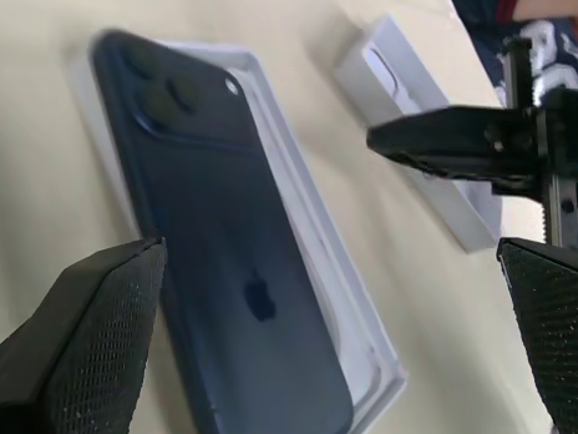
[INFO] pixel (26,211) range from camera: 150 mm
[INFO] 3D distance between pixel (26,211) and pixel (166,111): 55 mm
[INFO] camera proximity pixel (349,257) vs pixel (147,298): pixel (147,298)
[INFO] pixel (341,282) z-depth: 236 mm
[INFO] distance from camera to pixel (239,126): 201 mm
[INFO] pixel (166,111) vs pixel (120,402) nearer: pixel (120,402)
